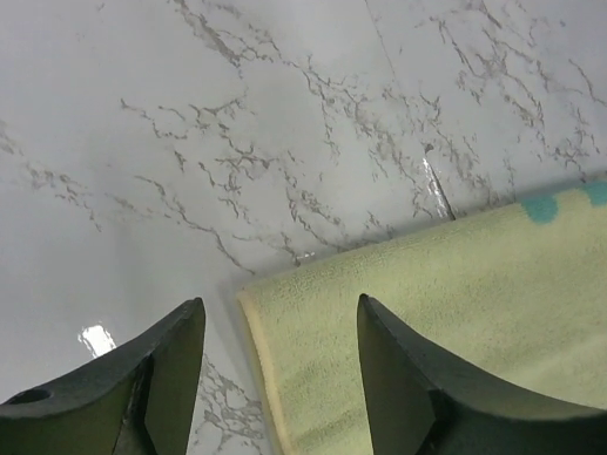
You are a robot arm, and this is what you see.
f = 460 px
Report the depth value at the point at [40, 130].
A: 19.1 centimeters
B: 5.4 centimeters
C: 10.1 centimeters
A
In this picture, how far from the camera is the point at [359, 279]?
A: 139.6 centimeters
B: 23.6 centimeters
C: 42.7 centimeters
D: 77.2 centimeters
B
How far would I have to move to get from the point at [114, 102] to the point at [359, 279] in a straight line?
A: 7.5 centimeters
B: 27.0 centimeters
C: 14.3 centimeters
C
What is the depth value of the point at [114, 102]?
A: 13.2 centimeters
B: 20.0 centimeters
B
